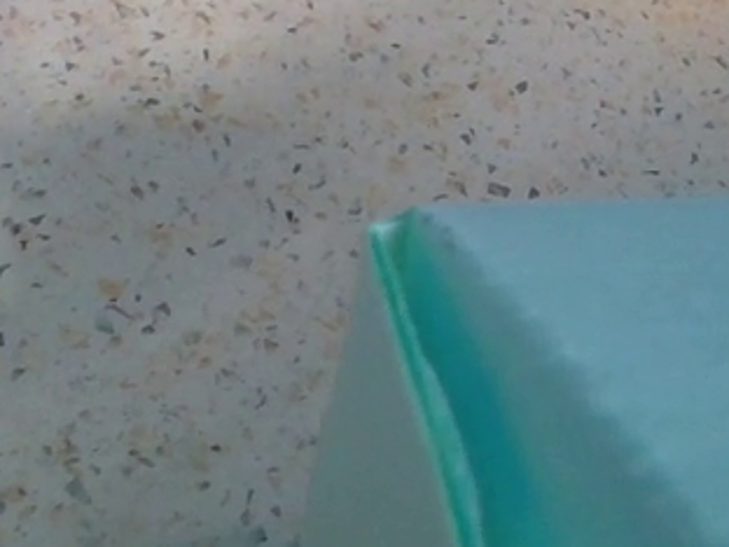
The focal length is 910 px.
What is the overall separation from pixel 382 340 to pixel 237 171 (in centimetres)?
9.4

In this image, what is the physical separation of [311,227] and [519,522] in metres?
0.11

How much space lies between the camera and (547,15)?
0.21m

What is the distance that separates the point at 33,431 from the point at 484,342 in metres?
0.09

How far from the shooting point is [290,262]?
164mm

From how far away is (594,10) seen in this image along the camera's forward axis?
0.722ft

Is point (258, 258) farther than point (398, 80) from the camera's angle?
No

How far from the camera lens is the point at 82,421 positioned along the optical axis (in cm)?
13.9

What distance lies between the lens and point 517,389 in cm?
6.9

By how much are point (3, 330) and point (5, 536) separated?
0.107 ft

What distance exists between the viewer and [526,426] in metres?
0.07

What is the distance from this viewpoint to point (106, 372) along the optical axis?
143 mm

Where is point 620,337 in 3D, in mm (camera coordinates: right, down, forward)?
(19, 5, 72)

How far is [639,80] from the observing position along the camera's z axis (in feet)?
0.70

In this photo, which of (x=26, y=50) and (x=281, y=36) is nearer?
(x=26, y=50)

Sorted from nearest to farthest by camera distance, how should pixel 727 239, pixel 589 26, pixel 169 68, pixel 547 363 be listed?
pixel 547 363
pixel 727 239
pixel 169 68
pixel 589 26

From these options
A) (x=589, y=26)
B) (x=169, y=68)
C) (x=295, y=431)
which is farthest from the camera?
(x=589, y=26)

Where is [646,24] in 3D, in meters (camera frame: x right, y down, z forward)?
(0.065, -0.059, 0.224)

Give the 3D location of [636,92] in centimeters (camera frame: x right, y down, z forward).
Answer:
(6.0, -4.0, 21.3)

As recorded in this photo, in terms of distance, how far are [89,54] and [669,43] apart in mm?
135

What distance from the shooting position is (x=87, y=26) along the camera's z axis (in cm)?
17.0

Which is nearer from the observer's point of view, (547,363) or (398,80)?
(547,363)

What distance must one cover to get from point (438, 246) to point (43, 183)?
0.10 metres
